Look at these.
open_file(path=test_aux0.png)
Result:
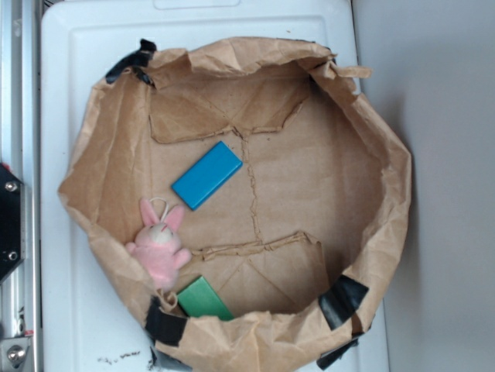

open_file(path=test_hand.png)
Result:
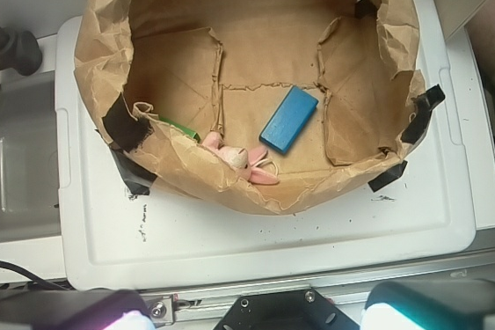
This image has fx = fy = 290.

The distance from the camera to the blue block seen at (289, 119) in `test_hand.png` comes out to 11 in.
